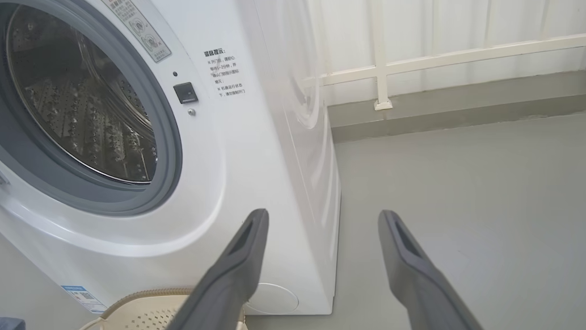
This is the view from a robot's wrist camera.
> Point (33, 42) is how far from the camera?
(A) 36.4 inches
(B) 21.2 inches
(B) 21.2 inches
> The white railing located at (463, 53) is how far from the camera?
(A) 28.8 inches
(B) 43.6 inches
(B) 43.6 inches
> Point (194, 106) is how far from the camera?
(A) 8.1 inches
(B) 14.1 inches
(B) 14.1 inches
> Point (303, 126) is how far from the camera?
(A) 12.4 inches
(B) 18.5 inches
(B) 18.5 inches
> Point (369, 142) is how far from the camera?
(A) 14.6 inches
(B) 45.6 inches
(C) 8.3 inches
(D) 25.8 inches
(B) 45.6 inches
